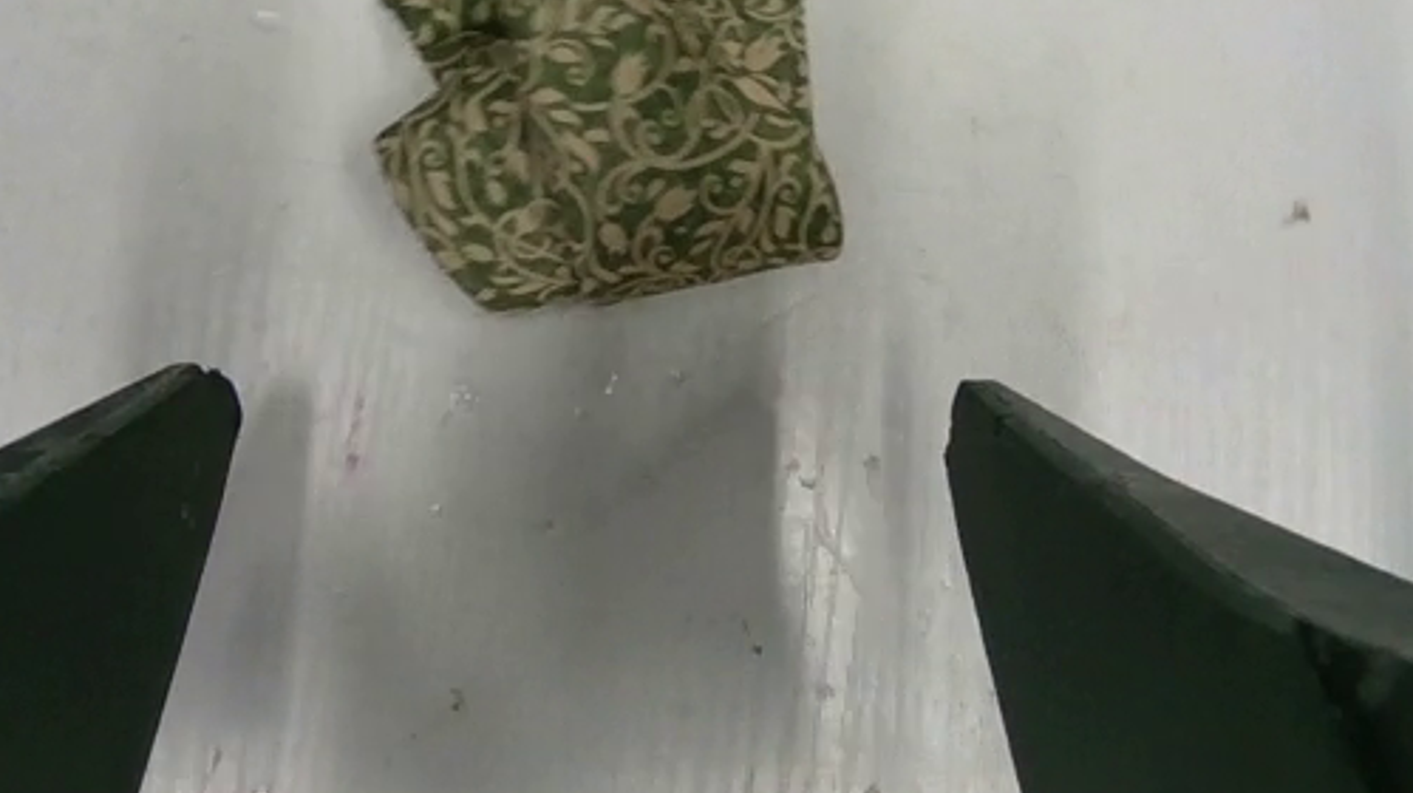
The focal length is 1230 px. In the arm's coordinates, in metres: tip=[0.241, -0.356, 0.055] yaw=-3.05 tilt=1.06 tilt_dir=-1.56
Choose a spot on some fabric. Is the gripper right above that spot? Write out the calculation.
Fabric: pixel (601, 162)
Where the gripper would land: (555, 416)
Error right in the image ≈ 0.002 m
Error up in the image ≈ 0.031 m
Image right, in the arm's axes = (cos(yaw), sin(yaw)) = (cos(-3.05), sin(-3.05)) = (-0.996, -0.091)
Image up, in the arm's axes = (-sin(yaw), cos(yaw)) = (0.091, -0.996)
Move = error right * image right + error up * image up = 0.002 * (-0.996, -0.091) + 0.031 * (0.091, -0.996) = (0.001, -0.031) m
Goal = tip + move = (0.241, -0.356) + (0.001, -0.031) = (0.242, -0.387) m
Distance to move = sqrt(0.001^2 + (-0.031)^2) = 0.031 m
Lined up (within 0.02 m)? 0.031 >= 0.02, so no
